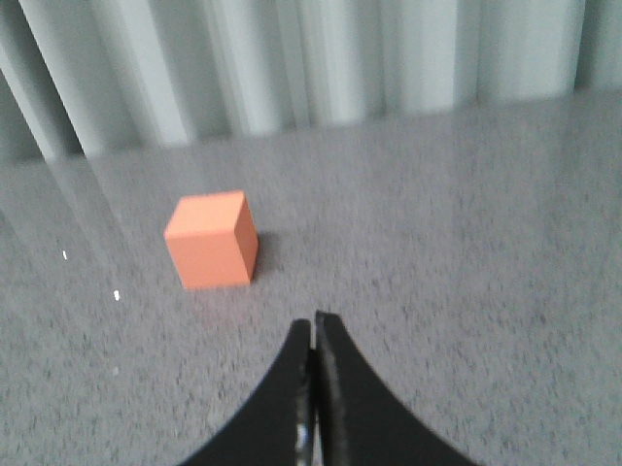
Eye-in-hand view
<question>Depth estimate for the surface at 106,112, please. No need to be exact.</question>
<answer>70 cm.</answer>
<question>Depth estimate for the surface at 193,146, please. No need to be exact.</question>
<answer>71 cm.</answer>
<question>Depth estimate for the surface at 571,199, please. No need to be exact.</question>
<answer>46 cm.</answer>
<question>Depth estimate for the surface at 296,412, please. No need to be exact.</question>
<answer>7 cm.</answer>
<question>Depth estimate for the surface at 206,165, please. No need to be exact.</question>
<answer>64 cm.</answer>
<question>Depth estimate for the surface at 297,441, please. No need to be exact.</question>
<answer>7 cm.</answer>
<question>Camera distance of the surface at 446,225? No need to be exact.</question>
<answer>46 cm.</answer>
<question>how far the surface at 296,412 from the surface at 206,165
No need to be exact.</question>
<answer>59 cm.</answer>
